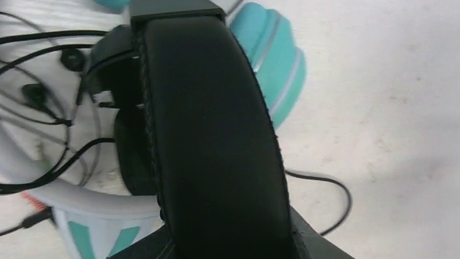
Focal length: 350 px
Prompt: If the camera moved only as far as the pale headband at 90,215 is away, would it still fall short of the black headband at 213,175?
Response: No

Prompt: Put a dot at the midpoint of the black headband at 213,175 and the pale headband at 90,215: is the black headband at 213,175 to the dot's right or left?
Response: Right

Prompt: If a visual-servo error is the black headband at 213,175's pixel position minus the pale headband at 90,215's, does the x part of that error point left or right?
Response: Right

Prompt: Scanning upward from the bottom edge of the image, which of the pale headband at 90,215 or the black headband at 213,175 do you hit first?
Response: The pale headband

